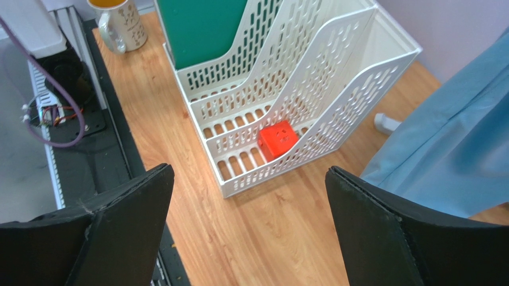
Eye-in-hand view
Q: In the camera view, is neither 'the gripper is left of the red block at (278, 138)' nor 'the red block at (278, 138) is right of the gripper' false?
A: Yes
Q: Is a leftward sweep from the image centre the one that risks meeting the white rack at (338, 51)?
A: No
